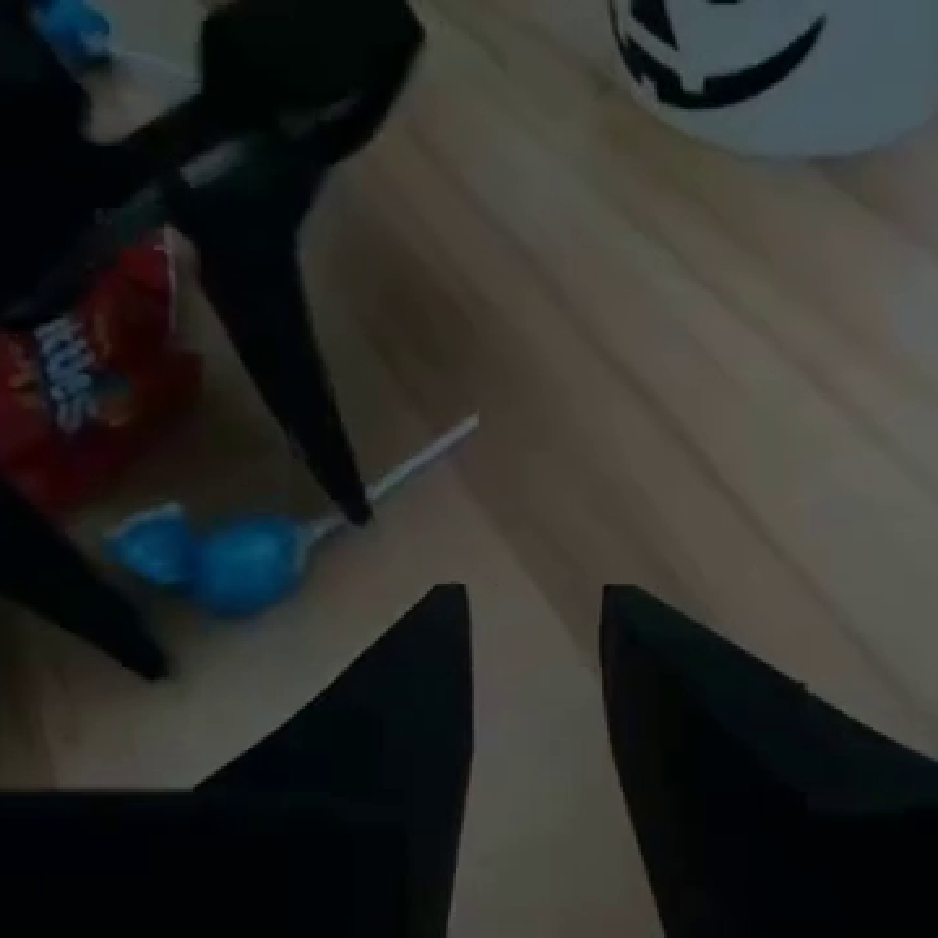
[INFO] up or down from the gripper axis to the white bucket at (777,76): Up.
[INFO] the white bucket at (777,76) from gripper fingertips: 18.9 centimeters.
